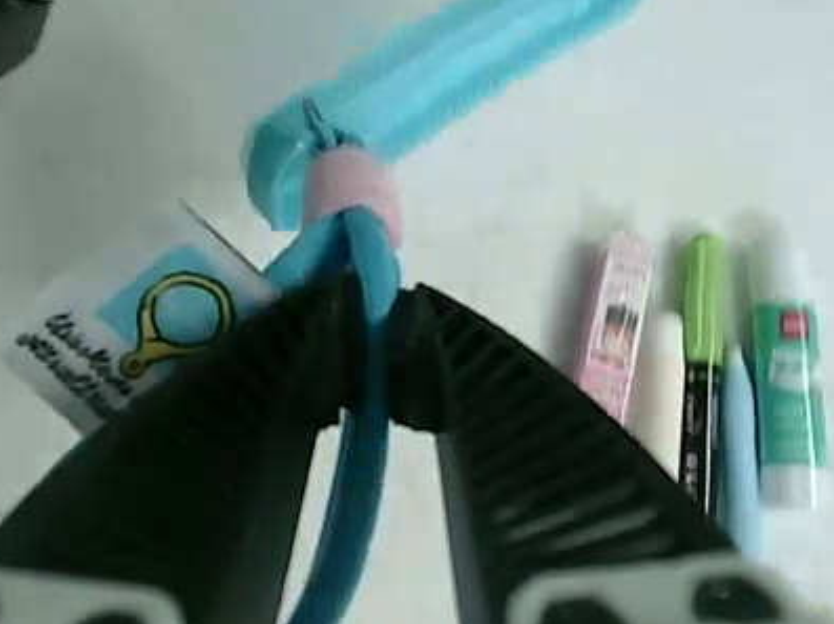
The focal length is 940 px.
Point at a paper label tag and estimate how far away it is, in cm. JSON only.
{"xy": [133, 328], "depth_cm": 12.9}
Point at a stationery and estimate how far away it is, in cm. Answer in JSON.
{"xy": [698, 351], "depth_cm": 29.8}
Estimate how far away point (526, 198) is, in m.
0.31
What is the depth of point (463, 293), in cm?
30.3
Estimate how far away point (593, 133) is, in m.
0.32
